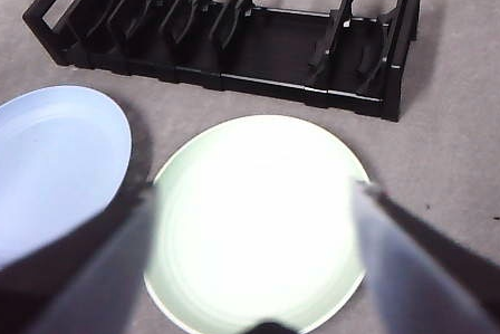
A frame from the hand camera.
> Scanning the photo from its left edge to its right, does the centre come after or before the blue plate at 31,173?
After
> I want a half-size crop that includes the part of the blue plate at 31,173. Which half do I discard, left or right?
Right
